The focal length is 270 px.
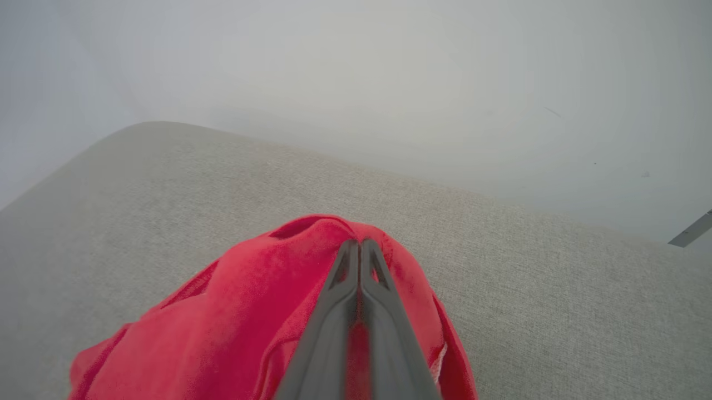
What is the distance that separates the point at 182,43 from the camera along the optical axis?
54.1 centimetres

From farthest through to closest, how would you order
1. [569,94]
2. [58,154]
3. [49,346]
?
[58,154]
[569,94]
[49,346]

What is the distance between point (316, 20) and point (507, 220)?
0.370m

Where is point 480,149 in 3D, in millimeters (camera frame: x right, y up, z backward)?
(200, 79, -437)

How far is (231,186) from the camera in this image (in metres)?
0.329

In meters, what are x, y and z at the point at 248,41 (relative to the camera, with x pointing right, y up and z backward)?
(-0.184, 0.273, -0.474)

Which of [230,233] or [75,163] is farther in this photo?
[75,163]

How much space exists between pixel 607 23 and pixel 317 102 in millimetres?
408

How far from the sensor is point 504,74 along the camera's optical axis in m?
0.346

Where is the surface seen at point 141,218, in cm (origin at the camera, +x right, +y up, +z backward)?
(-24.1, -2.2, -30.6)

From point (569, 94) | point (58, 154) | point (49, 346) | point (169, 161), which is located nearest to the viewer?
point (49, 346)

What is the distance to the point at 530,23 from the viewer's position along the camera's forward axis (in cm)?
29.6

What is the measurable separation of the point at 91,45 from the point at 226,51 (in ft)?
1.588

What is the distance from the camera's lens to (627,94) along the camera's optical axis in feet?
0.996

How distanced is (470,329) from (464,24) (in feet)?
1.090

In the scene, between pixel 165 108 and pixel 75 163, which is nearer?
pixel 75 163

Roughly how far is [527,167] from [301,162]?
13.52 inches

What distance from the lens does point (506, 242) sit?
25.1cm

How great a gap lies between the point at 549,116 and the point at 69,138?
1.128 metres

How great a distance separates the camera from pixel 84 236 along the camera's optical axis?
29.7 cm

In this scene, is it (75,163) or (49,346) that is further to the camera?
(75,163)

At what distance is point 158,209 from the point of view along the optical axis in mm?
313

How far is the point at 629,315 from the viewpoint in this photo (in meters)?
0.198
